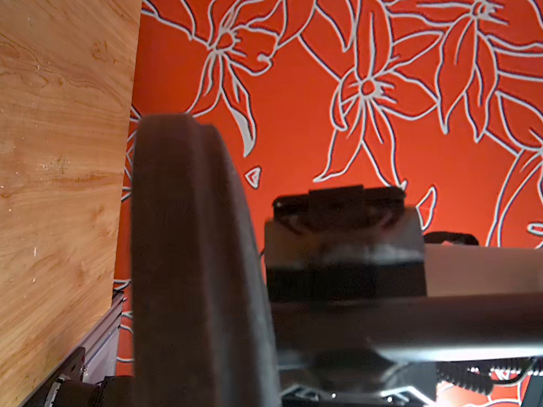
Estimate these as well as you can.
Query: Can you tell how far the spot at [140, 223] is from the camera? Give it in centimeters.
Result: Close to 6.0cm.
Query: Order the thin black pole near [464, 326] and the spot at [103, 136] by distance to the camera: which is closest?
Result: I'd say the thin black pole near [464, 326].
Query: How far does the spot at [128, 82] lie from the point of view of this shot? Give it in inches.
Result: 25.5in from the camera.
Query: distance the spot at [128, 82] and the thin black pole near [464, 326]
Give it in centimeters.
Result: Somewhere around 66.5cm.
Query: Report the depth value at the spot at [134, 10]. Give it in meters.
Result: Approximately 0.632m.
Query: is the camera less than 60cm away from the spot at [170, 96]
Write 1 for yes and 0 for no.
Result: 0
